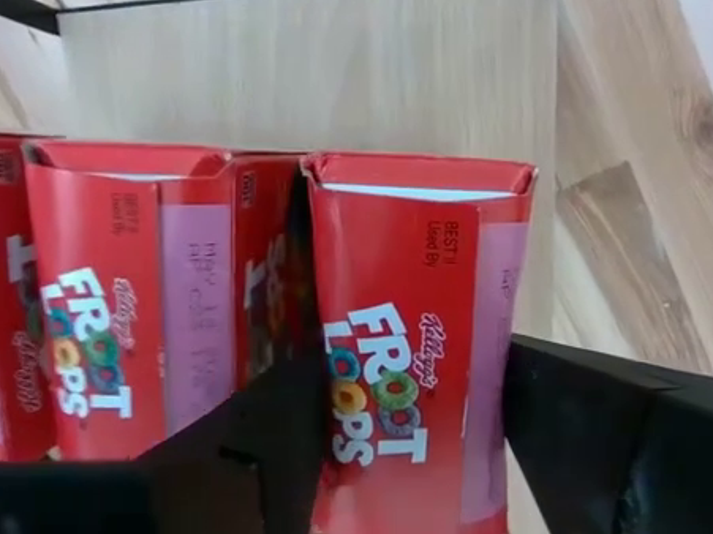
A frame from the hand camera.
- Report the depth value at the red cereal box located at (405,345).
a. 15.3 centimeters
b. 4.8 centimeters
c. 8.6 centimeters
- c
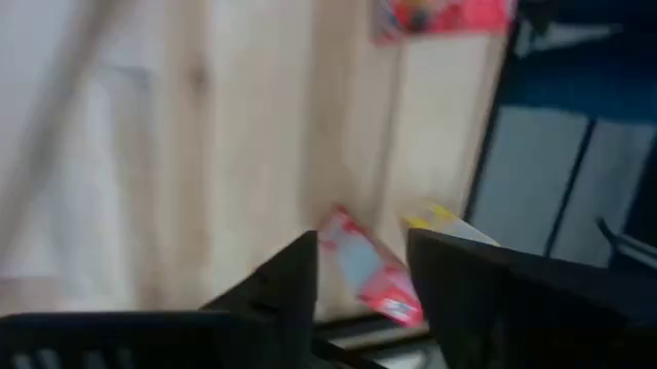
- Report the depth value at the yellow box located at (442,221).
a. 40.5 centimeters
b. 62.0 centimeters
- a
